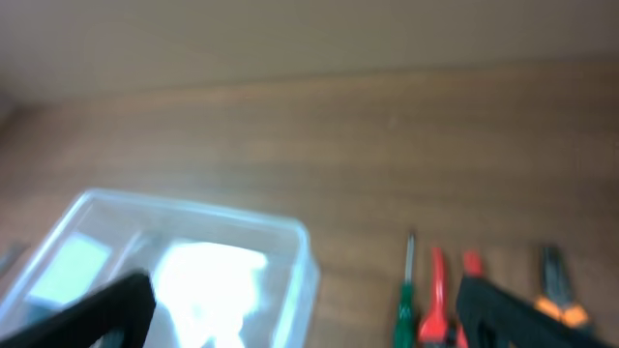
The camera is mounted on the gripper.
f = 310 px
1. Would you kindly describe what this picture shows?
A blurry view of a brown wooden surface with a pale bin on the left, several hand tools with green, red, and black-and-orange parts on the right, and dark gripper fingers at the bottom edge.
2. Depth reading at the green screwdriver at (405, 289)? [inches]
around 12.5 in
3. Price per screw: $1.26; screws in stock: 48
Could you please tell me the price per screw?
$1.26
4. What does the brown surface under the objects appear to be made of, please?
Wood
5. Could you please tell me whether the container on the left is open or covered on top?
Open on top
